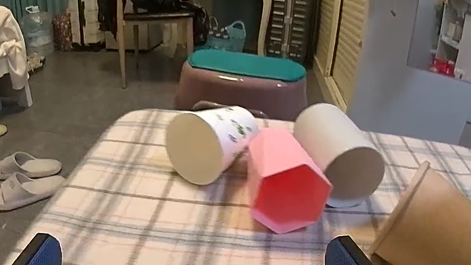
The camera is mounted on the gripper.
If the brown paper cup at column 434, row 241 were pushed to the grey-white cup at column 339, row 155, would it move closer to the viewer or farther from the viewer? farther
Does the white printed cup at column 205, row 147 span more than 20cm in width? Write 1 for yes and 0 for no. 0
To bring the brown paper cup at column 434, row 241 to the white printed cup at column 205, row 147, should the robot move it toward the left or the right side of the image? left
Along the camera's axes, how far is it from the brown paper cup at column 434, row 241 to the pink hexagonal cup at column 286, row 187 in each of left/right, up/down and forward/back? left by 9.4cm, up by 3.3cm, forward by 7.1cm
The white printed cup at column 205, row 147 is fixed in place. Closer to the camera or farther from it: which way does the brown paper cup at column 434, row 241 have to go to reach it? farther
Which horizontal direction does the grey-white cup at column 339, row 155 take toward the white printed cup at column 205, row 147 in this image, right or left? left
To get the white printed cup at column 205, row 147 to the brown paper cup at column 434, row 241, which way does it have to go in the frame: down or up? down
